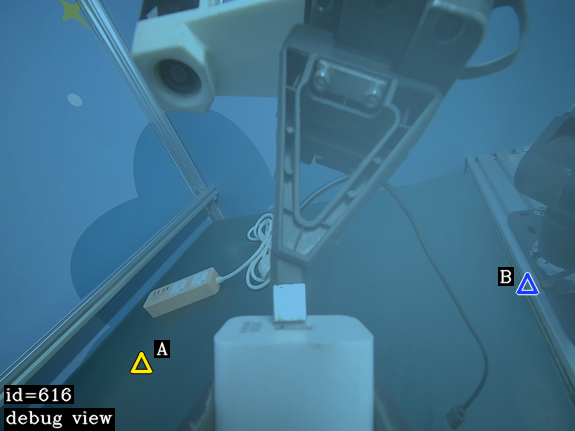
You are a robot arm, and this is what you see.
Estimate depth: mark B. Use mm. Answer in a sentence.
Relative to the camera, mark B sits at a depth of 262 millimeters.

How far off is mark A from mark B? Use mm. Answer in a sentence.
The distance from mark B to mark A is 545 millimeters.

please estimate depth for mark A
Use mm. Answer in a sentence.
Along the camera's viewing axis, mark A is 383 millimeters out.

